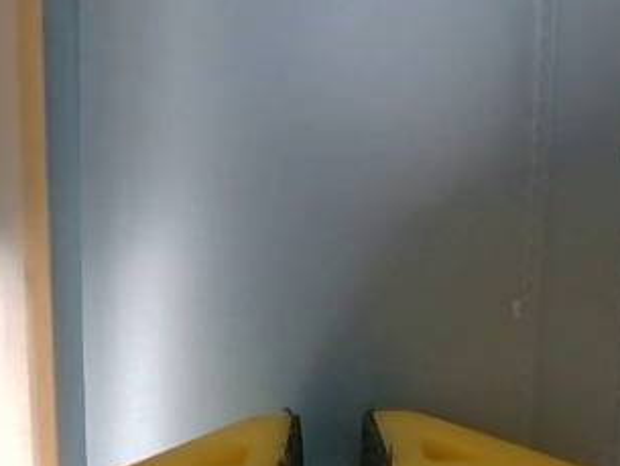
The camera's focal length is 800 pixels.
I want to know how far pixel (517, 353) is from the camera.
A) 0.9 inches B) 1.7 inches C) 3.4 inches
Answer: C) 3.4 inches
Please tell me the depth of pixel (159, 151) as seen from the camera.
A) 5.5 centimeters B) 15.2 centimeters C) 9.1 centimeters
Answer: C) 9.1 centimeters
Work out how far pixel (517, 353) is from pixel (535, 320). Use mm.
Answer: 4 millimeters.
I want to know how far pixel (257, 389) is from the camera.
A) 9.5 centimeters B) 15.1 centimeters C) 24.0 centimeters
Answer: A) 9.5 centimeters
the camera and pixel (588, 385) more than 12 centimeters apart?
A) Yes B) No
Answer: B) No
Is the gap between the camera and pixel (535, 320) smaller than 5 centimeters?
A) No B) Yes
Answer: A) No
